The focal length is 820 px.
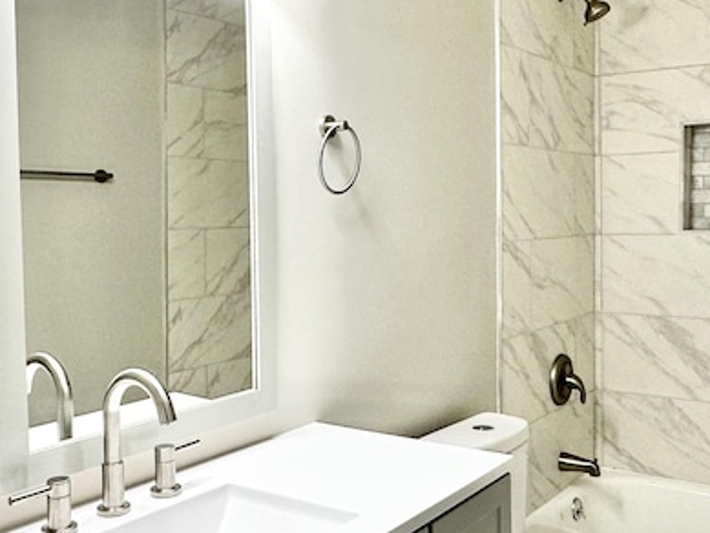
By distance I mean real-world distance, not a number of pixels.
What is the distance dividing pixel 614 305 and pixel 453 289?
113cm

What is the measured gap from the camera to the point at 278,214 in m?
1.70

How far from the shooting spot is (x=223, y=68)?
1.59 meters

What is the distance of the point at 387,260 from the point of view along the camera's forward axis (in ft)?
6.67

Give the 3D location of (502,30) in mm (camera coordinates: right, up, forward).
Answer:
(455, 725, 2512)

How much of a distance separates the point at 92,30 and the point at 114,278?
409 mm

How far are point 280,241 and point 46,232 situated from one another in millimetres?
538

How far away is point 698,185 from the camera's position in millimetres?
3028

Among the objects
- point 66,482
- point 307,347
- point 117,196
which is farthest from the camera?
point 307,347

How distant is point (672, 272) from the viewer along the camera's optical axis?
3.02 m

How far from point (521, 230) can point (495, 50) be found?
22.4 inches

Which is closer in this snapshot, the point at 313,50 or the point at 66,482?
the point at 66,482

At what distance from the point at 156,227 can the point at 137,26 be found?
1.14 ft

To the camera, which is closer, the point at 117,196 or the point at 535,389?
the point at 117,196

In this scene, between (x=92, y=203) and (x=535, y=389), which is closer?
(x=92, y=203)

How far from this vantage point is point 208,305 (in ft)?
5.10

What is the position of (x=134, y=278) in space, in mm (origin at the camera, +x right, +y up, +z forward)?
(-380, -21, 1423)

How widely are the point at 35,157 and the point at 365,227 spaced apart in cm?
87

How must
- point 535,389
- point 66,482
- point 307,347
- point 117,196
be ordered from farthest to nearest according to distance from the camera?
point 535,389 → point 307,347 → point 117,196 → point 66,482

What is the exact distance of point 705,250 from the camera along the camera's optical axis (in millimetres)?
2942

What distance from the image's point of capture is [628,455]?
314cm

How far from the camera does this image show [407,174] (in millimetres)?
2108

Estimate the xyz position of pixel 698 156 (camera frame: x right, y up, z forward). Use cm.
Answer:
(128, 41, 302)
